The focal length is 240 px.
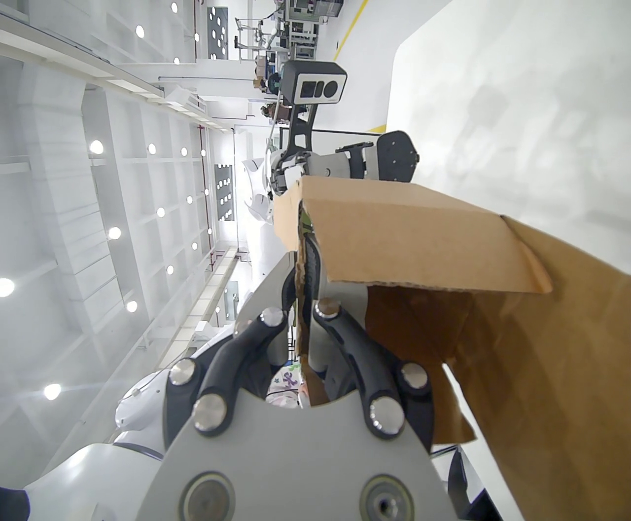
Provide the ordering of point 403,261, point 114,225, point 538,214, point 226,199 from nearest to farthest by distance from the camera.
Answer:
point 403,261 → point 538,214 → point 114,225 → point 226,199

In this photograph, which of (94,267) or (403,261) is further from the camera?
(94,267)

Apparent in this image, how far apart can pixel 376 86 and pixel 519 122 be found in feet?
7.82

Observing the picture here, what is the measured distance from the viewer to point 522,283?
0.07 m

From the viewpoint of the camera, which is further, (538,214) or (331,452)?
(538,214)

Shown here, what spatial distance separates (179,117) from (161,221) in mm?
3016

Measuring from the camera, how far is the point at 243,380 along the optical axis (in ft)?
0.22

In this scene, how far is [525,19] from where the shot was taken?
0.647 ft

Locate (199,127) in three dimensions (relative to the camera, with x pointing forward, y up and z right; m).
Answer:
(7.076, 3.762, -3.303)

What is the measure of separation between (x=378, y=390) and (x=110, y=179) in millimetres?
5944

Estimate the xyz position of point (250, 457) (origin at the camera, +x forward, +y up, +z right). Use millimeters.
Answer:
(50, -46, -13)

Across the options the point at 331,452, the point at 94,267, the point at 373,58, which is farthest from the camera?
the point at 94,267

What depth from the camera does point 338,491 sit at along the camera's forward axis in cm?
4.3

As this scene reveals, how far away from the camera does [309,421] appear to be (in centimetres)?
5.6

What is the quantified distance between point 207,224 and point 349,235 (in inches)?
309.44

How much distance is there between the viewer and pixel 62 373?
3.41 meters

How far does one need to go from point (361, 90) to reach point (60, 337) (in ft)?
18.56

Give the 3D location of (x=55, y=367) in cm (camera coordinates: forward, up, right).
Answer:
(331.7, -183.8, -390.4)

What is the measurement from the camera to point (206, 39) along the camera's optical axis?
221.95 inches

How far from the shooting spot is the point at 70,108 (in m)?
3.50

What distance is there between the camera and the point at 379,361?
68 mm

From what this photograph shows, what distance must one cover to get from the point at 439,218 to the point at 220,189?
7600 mm

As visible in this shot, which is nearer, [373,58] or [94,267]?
[373,58]
